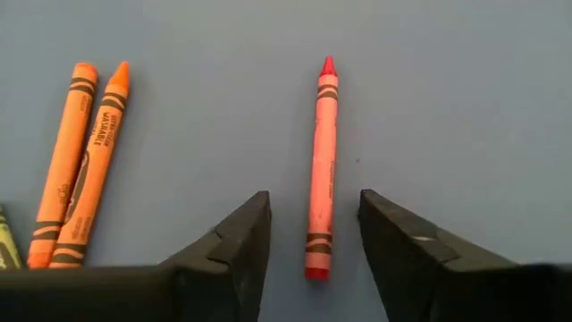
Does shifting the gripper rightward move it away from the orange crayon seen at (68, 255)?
Yes.
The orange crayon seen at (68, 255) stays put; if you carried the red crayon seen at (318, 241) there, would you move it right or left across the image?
Left.
